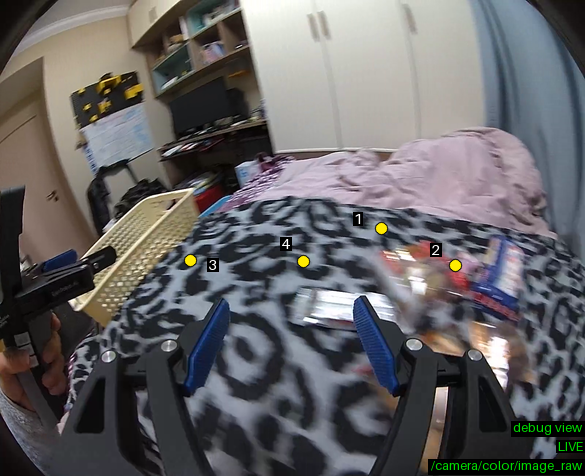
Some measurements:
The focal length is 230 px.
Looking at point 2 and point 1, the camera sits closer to point 2.
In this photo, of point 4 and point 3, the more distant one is point 3.
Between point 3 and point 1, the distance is 26 centimeters.
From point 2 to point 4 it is 16 centimeters.
